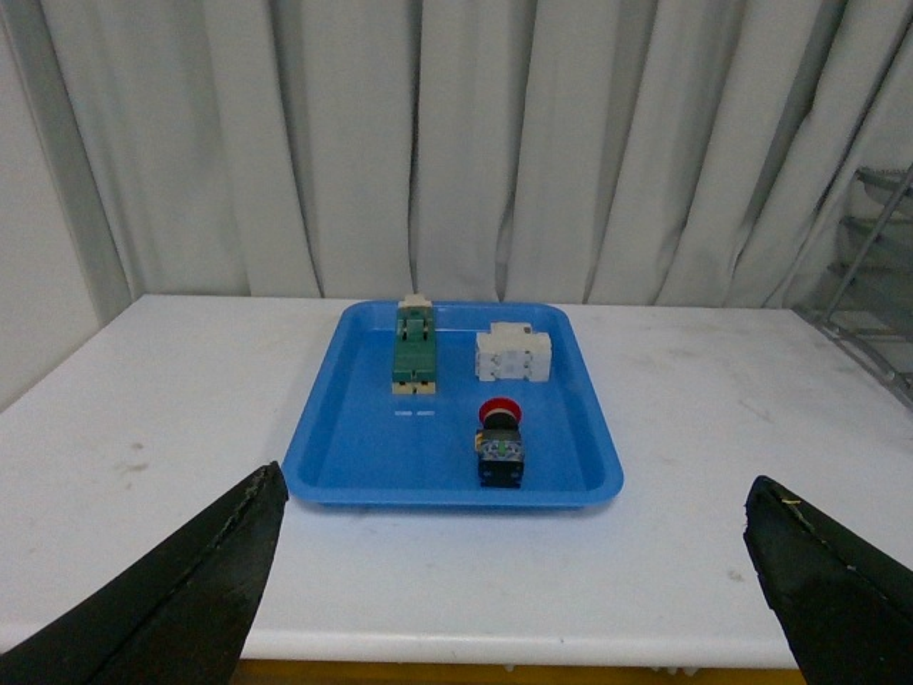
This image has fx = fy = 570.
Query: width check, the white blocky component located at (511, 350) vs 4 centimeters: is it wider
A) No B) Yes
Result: B
